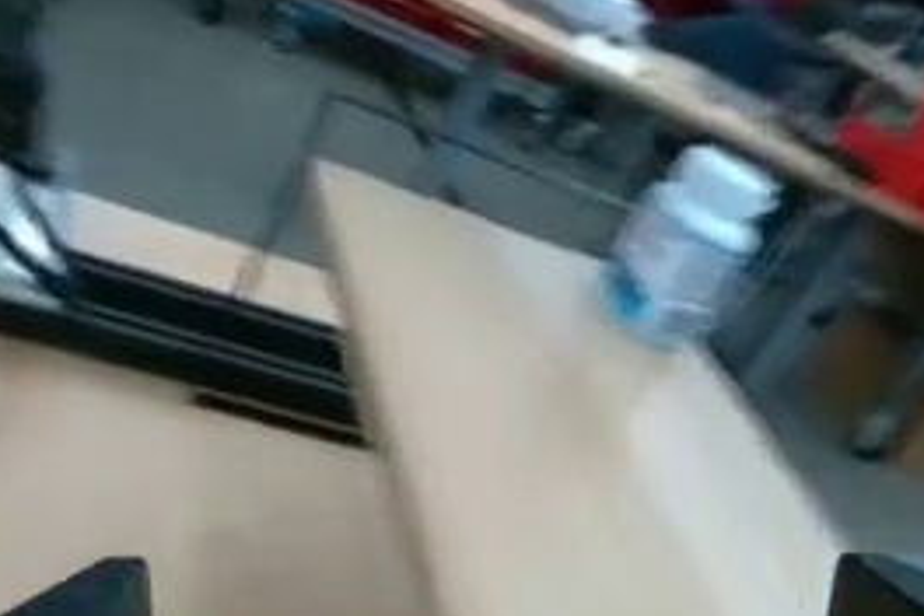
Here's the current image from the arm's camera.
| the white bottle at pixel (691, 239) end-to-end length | 9.1 cm |
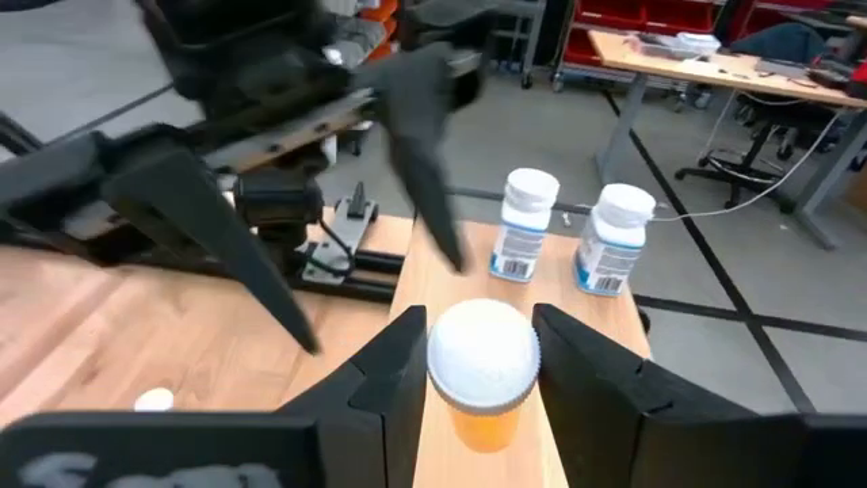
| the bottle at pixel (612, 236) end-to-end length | 8.9 cm |
